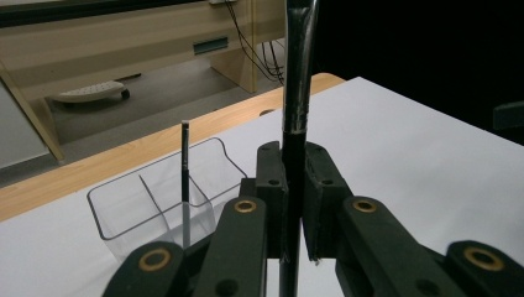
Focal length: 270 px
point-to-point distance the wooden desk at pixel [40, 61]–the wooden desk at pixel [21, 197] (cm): 101
